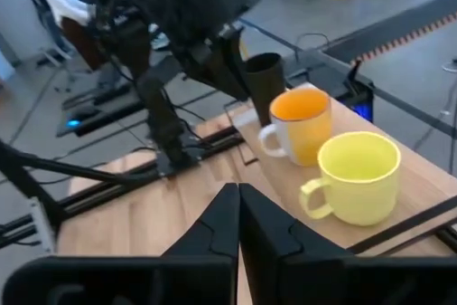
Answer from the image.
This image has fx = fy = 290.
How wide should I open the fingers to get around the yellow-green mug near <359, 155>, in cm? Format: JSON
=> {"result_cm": 8}
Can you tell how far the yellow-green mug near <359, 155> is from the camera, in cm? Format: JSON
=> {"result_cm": 37}
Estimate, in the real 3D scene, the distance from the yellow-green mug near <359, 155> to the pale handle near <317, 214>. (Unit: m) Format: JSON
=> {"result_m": 0.09}
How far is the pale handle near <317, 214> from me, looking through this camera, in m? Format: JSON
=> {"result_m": 0.39}
